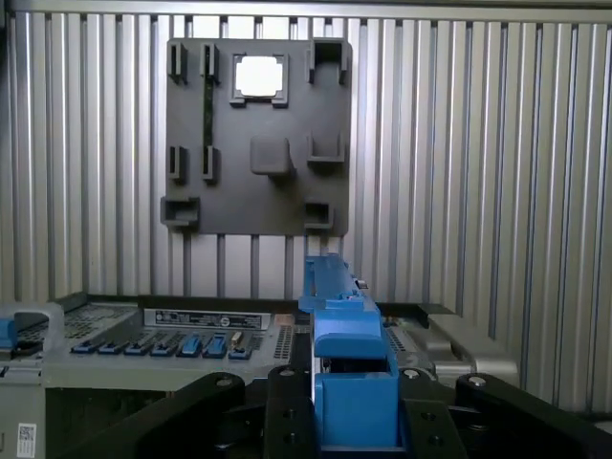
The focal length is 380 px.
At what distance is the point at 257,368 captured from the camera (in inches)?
10.72

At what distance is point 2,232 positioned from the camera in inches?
17.01

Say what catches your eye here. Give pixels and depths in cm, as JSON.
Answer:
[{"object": "disk", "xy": [349, 373], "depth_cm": 9.7}]

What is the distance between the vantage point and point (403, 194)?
42.9cm

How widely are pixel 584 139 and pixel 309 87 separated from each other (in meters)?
0.322

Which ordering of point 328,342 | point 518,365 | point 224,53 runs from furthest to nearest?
point 518,365 → point 224,53 → point 328,342

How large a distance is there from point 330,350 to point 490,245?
1.285ft

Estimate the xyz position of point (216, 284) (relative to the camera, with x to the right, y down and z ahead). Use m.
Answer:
(-0.106, 0.061, 0.433)

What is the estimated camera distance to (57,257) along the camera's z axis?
433 millimetres

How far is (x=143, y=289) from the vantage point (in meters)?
0.433

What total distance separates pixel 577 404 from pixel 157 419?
53.7 centimetres

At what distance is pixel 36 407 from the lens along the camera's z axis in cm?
27.0

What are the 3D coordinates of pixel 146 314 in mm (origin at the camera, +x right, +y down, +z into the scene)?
(-180, 92, 416)

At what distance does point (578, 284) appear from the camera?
1.428ft

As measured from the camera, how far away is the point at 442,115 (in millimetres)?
426

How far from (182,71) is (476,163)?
345 millimetres

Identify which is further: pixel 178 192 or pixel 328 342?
pixel 178 192

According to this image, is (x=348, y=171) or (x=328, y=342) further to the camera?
(x=348, y=171)
